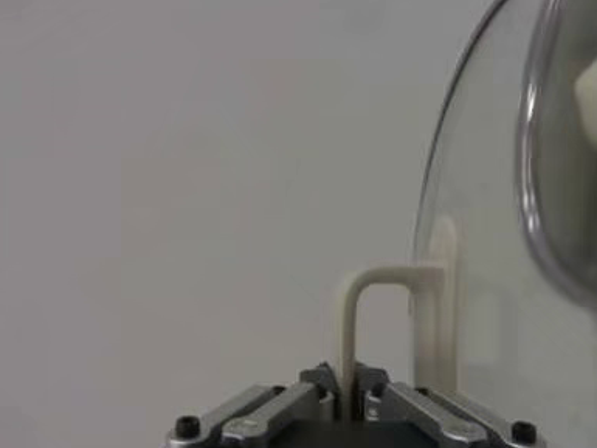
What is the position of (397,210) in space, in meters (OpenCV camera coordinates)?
(0.107, -0.015, 0.546)

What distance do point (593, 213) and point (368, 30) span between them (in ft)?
1.063

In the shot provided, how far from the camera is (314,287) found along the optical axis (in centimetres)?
54.0

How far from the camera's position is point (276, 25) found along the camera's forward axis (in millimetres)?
563

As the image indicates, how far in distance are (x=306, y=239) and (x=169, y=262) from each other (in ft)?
0.480

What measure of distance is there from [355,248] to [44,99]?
1.210 feet

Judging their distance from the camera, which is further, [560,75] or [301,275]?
[301,275]

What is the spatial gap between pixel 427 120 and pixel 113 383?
43.5 cm

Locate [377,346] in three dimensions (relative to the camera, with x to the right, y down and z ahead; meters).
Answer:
(0.085, 0.130, 0.536)

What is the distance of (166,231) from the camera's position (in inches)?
21.54

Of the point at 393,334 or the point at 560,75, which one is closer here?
the point at 560,75

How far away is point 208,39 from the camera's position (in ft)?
1.844

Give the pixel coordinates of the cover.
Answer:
(506, 332)

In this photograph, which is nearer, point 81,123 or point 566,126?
point 566,126

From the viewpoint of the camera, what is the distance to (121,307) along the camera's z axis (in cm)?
54.1

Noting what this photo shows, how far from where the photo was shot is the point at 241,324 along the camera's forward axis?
0.538 m

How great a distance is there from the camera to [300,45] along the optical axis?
0.561 meters

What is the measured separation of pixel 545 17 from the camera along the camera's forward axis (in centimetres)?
34.7
